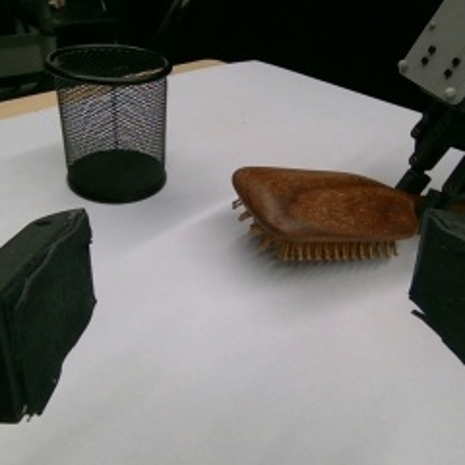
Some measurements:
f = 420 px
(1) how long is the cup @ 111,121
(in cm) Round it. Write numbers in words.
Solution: thirteen centimetres
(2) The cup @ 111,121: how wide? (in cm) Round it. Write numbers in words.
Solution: eight centimetres
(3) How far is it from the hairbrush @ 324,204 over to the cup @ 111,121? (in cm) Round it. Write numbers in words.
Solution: sixteen centimetres
